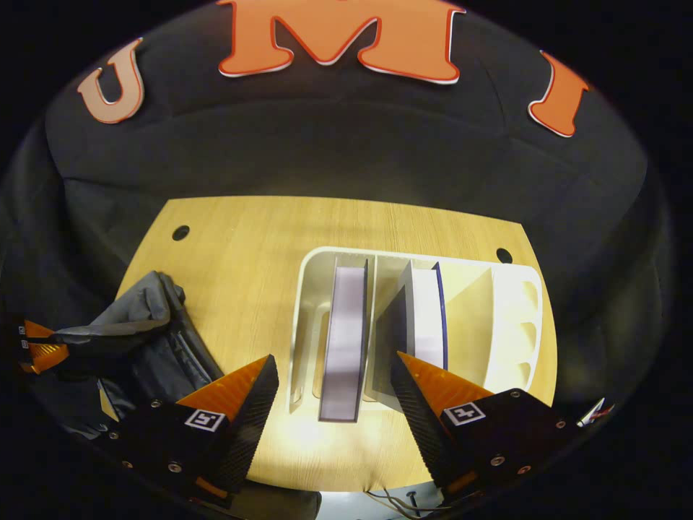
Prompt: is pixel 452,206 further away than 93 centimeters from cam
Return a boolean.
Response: False

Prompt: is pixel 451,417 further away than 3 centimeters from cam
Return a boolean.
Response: True

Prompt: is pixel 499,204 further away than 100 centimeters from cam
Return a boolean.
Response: False

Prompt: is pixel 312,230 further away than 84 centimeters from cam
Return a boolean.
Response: False

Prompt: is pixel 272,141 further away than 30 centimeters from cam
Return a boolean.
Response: True

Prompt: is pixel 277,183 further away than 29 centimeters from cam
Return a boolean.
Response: True

